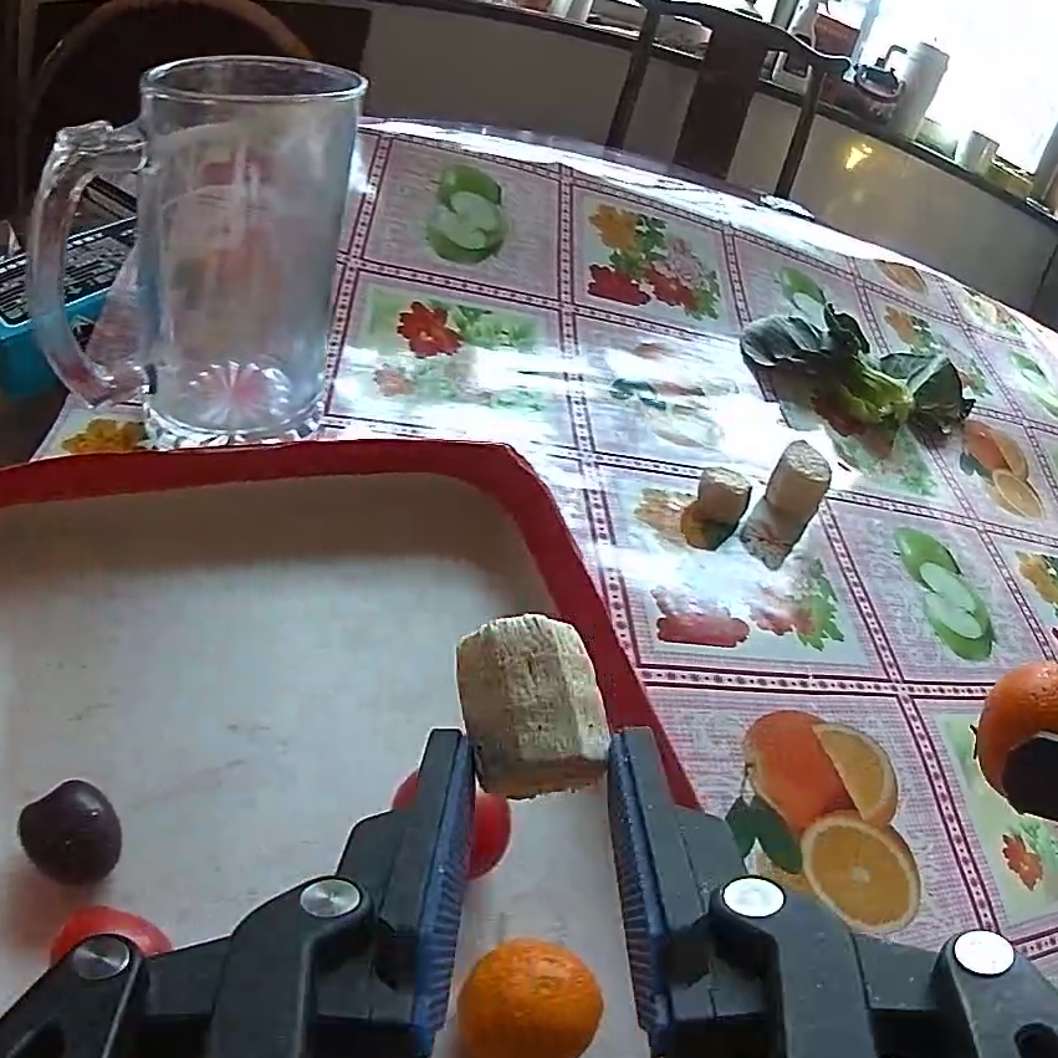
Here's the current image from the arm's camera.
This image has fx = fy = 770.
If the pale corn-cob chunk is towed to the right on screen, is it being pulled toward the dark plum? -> No.
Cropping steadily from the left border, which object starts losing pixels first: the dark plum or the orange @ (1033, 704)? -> The dark plum.
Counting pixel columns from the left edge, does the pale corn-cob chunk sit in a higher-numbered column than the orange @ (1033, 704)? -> No.
